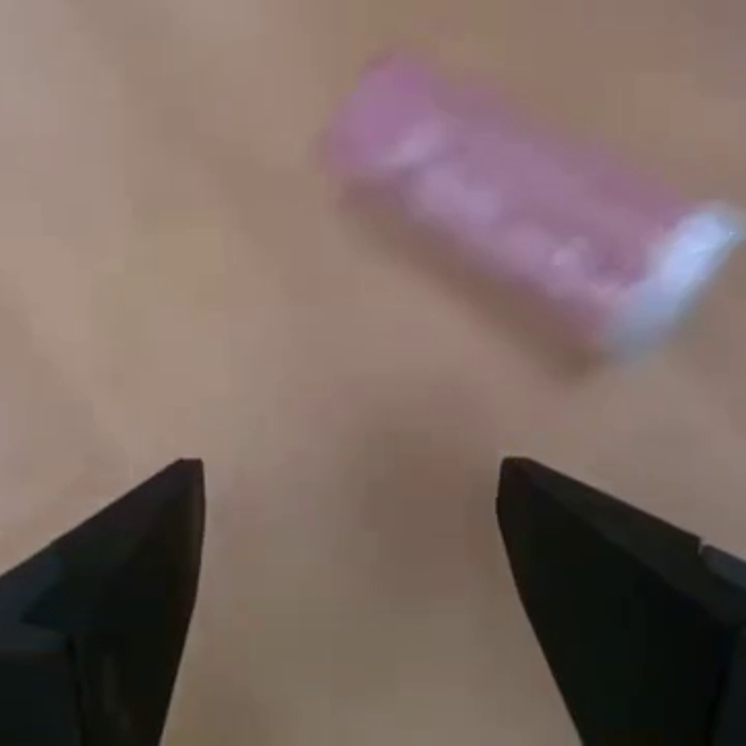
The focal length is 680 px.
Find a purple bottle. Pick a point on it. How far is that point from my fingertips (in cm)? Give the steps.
Where the fingertips would meet: pixel (363, 489), depth ≈ 10.9 cm
Purple bottle: pixel (527, 197), depth ≈ 12.8 cm
Forward = object depth - fingertip depth = 12.8 - 10.9 = 1.9 cm
Right of the fingertips ≈ 3.3 cm
Down from the fingertips ≈ -5.2 cm
Straight-line distance = sqrt(forward^2 + right^2 + down^2) = sqrt(1.9^2 + 3.3^2 + (-5.2)^2) = 6.4 cm
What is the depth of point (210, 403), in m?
0.13
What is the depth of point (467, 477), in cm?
12.2
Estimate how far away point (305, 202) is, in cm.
13.3
